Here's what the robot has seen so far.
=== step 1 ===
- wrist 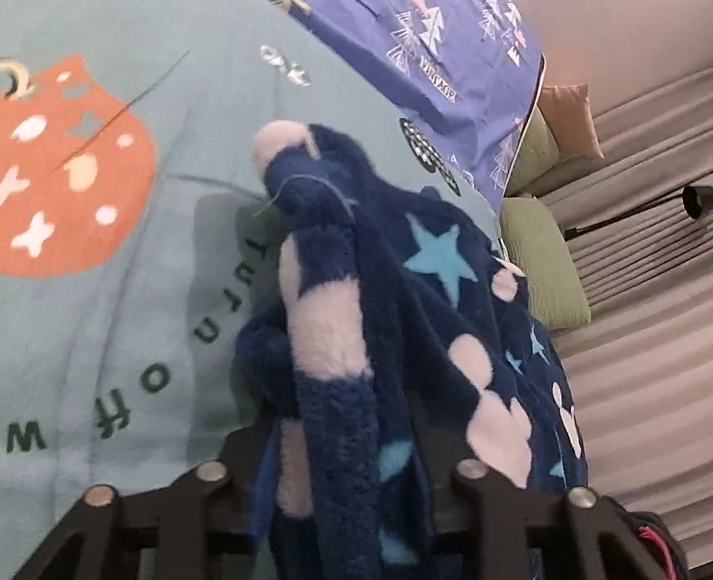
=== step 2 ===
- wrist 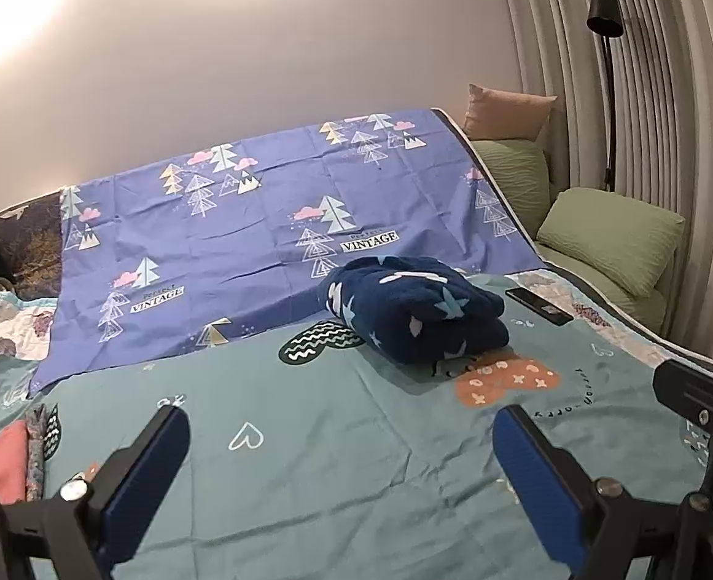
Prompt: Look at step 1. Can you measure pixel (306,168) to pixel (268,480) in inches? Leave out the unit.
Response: 3.6

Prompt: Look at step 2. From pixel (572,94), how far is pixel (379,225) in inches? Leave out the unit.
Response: 39.4

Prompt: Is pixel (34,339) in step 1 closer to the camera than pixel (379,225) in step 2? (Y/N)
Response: Y.

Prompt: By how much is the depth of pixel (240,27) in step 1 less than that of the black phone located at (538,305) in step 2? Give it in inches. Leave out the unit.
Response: 19.0

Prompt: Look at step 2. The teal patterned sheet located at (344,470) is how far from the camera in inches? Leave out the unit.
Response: 13.8

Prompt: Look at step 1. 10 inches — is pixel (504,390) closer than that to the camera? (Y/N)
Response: Y.

